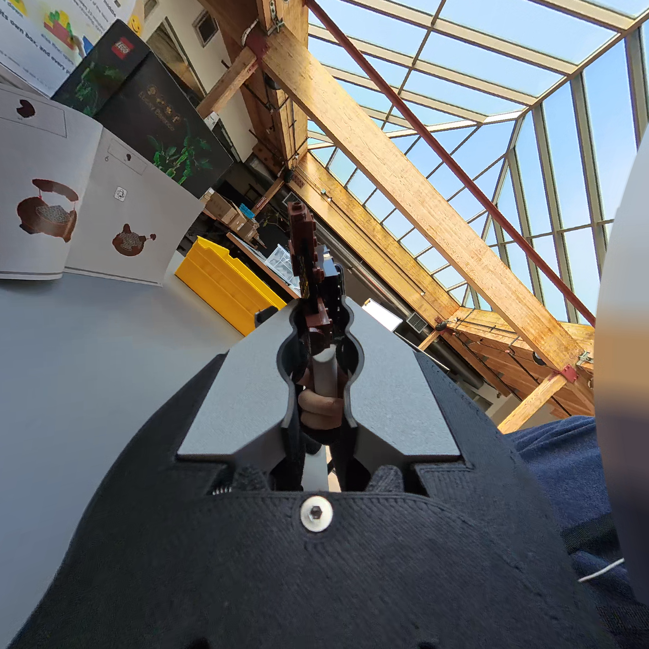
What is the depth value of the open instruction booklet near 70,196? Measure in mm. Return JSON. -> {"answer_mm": 286}
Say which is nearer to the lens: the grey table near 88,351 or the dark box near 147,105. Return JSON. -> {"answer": "grey table"}
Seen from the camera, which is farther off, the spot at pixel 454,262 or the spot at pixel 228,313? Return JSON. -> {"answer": "spot at pixel 454,262"}
